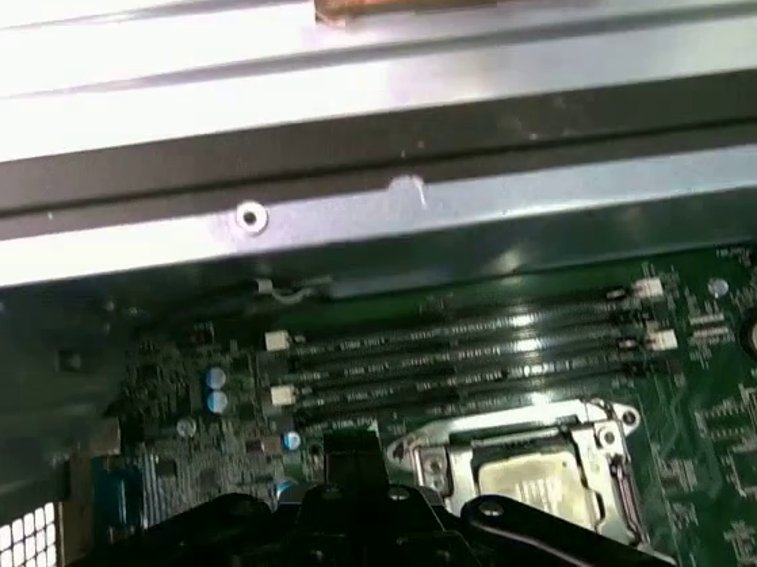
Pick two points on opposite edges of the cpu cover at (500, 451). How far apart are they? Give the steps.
True size ≈ 8.7 cm
Edges: (408, 434), (633, 476)
Size in pixels = √((633 - 408)² + (476 - 434)²) = 229 px
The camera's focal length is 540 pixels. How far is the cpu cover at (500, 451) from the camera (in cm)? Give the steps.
Depth = focal length × true size / size in pixels = 540 × 8.7 / 229 = 20.5 cm
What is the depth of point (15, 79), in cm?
26.4
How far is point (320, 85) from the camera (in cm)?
26.7
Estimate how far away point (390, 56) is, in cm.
27.2
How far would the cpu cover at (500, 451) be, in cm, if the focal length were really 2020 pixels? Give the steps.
Depth = focal length × true size / size in pixels = 2020 × 8.7 / 229 = 76.7 cm
